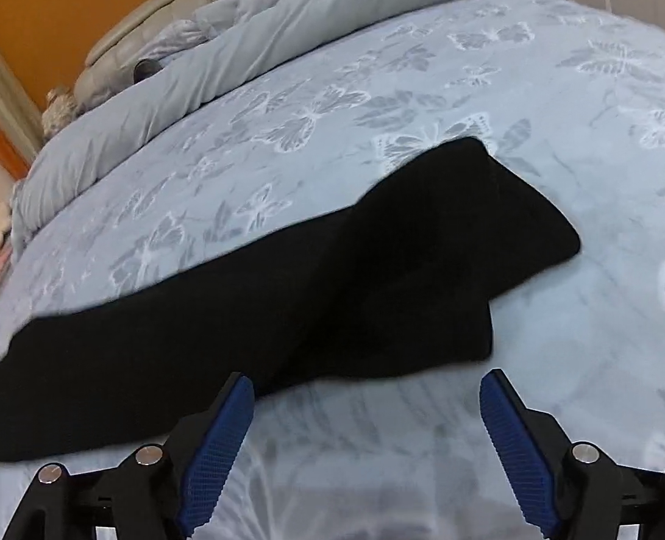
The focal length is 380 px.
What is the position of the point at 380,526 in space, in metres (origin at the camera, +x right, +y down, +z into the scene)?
(0.020, 0.121, 0.148)

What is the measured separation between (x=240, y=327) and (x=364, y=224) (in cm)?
11.7

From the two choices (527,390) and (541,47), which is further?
(541,47)

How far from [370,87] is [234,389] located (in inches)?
18.40

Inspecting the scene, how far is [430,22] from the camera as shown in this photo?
0.601m

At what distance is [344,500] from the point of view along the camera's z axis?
16.6cm

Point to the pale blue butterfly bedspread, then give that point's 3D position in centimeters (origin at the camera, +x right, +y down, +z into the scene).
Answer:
(639, 164), at (21.5, -7.8, 19.7)

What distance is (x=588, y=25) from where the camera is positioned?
37.9cm

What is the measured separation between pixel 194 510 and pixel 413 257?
183mm

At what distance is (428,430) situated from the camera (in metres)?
0.171

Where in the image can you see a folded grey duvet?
(267,30)

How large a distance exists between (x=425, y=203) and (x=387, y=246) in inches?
1.39

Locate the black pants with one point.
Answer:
(303, 292)

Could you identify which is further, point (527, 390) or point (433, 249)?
point (433, 249)

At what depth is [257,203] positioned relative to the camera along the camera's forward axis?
387 mm

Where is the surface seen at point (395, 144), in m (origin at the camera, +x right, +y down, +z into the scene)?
(0.058, -0.120, 0.346)

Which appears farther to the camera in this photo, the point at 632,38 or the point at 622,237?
the point at 632,38

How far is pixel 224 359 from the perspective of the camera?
0.256m

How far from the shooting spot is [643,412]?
11.8cm

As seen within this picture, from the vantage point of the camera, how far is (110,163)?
3.085 ft
